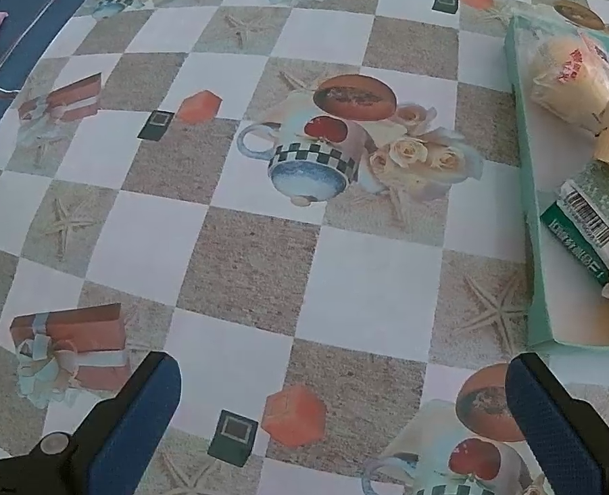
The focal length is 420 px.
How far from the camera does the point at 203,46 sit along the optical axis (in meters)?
0.290

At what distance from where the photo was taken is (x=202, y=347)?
20.5 cm

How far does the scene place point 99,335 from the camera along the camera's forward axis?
0.213 m

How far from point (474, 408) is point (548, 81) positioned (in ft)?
0.589

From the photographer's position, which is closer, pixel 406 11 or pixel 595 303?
pixel 595 303

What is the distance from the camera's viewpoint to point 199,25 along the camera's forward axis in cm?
30.1

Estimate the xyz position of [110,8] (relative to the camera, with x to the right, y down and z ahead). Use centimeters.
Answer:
(-20.1, -23.7, 33.5)

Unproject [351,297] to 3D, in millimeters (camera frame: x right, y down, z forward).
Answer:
(23, 25, 207)

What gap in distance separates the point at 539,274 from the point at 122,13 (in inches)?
15.91

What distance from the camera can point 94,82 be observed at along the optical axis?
29.2cm

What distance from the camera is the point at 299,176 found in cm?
23.6

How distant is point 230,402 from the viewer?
0.633 ft

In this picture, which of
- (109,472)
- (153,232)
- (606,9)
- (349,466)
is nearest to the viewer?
(109,472)

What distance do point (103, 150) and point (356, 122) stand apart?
0.174 m

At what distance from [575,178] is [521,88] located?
6.4cm

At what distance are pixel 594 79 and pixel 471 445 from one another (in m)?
0.211

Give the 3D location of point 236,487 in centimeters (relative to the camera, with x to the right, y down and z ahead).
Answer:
(-3.5, 11.6, 17.6)

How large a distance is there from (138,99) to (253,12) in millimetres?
117

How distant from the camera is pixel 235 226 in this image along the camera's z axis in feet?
0.751

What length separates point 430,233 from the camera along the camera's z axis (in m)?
0.215

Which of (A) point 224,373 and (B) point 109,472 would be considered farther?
(A) point 224,373

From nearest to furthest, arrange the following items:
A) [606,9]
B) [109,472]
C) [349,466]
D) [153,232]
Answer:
[109,472]
[349,466]
[153,232]
[606,9]

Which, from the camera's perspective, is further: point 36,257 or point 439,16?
point 439,16
